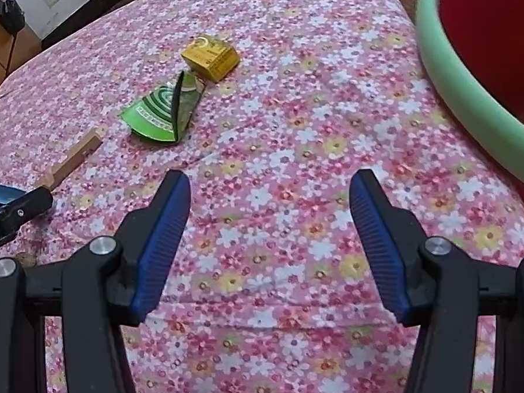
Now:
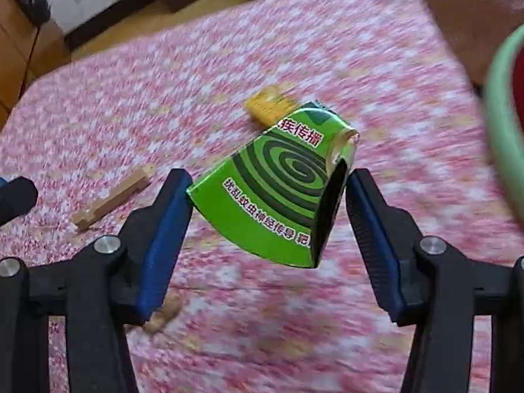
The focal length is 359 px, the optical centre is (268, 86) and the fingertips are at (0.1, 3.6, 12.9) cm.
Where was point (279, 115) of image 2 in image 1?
[213, 59]
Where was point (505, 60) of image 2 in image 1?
out of view
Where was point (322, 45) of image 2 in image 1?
out of view
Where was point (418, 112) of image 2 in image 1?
[348, 39]
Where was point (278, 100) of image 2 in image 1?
[211, 45]
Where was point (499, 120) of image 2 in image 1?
[431, 37]
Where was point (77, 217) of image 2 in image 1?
[39, 184]
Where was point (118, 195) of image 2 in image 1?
[72, 157]
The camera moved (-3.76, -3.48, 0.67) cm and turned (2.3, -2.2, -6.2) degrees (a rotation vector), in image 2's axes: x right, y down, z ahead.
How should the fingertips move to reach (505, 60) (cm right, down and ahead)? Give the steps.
In image 1: out of view, so can't triangulate
Depth: about 21.1 cm
Right of the camera: about 16.6 cm
Down from the camera: about -1.8 cm
From the fingertips = (right, down, depth) - fingertips = (16.6, -1.8, 21.1) - (0.1, 3.6, 12.9) = (16.5, -5.4, 8.2) cm
Is that point where the fingertips would close? no
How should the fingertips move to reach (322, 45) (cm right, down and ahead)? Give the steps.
In image 1: out of view, so can't triangulate
Depth: about 33.0 cm
Right of the camera = (x - centre x) * depth / focal length = (322 - 268) * 33.0 / 359 = 5.0 cm
Down from the camera = (y - centre y) * depth / focal length = (45 - 86) * 33.0 / 359 = -3.8 cm
From the fingertips = (right, down, depth) - fingertips = (5.0, -3.8, 33.0) - (0.1, 3.6, 12.9) = (4.9, -7.4, 20.1) cm
Is that point where the fingertips would close? no
